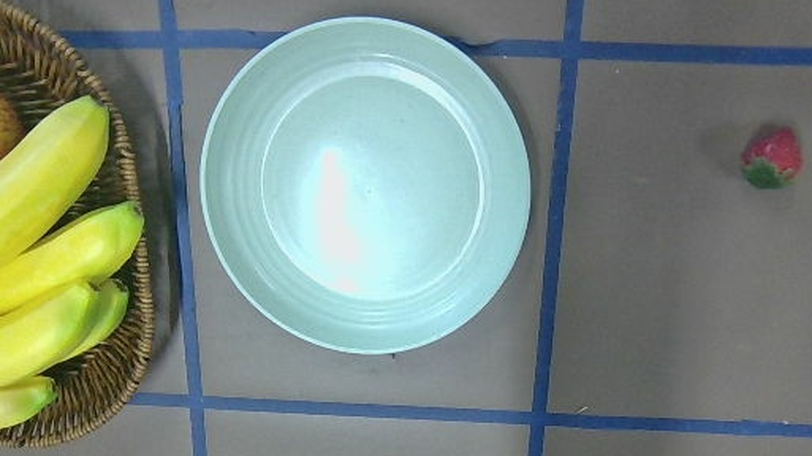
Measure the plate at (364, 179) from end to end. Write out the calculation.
Real span ≈ 19.6 cm
Edge pixels: (246, 65), (485, 305)
Apparent span = √((485 - 246)² + (305 - 65)²) = 339 px
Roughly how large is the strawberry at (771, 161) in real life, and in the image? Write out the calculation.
Real span ≈ 3.0 cm
Edge pixels: (763, 136), (780, 185)
Apparent span = √((780 - 763)² + (185 - 136)²) = 52 px
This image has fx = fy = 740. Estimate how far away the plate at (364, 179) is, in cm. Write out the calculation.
Depth = focal length · real span / apparent span = 740 · 19.6 / 339 = 42.8 cm
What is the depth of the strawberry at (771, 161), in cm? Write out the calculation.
Depth = focal length · real span / apparent span = 740 · 3.0 / 52 = 42.7 cm
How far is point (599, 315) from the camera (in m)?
0.482
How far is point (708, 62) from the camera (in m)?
0.431
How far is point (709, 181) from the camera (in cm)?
45.2
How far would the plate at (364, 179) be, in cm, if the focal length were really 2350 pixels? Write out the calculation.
Depth = focal length · real span / apparent span = 2350 · 19.6 / 339 = 135.9 cm
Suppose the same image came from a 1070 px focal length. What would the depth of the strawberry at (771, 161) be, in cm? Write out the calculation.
Depth = focal length · real span / apparent span = 1070 · 3.0 / 52 = 61.7 cm
